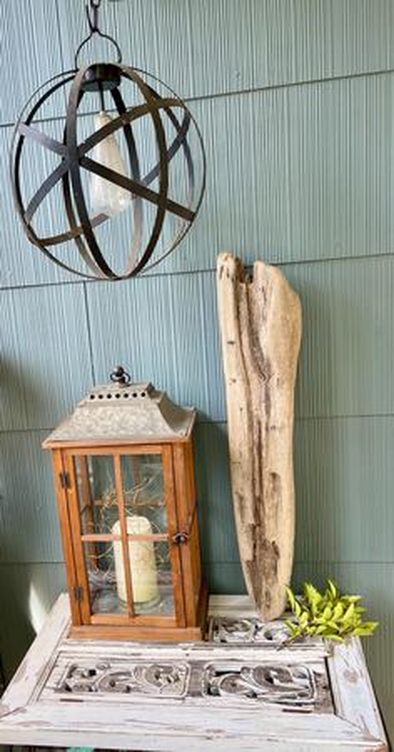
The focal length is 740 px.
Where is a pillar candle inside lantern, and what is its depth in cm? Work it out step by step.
Location: (137, 562)
Opposite edges: (132, 516), (141, 602)
Apparent size = √((141 - 132)² + (602 - 516)²) = 86 px
Real size ≈ 15.2 cm
Distance = focal length × real size / apparent size = 740 × 15.2 / 86 = 130.8 cm
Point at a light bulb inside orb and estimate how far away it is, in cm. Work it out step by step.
Location: (99, 184)
Opposite edges: (104, 112), (111, 215)
Apparent size = √((111 - 104)² + (215 - 112)²) = 103 px
Real size ≈ 15.2 cm
Distance = focal length × real size / apparent size = 740 × 15.2 / 103 = 109.2 cm
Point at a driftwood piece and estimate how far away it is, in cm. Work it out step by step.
Location: (261, 421)
Opposite edges: (254, 267), (271, 617)
Apparent size = √((271 - 254)² + (617 - 267)²) = 350 px
Real size ≈ 61.3 cm
Distance = focal length × real size / apparent size = 740 × 61.3 / 350 = 129.6 cm
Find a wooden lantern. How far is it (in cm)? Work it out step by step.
Location: (131, 514)
Opposite edges: (117, 370), (141, 637)
Apparent size = √((141 - 117)² + (637 - 370)²) = 268 px
Real size ≈ 46.2 cm
Distance = focal length × real size / apparent size = 740 × 46.2 / 268 = 127.6 cm
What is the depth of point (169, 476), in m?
1.236
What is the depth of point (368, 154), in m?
1.285
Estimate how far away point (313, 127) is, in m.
1.286
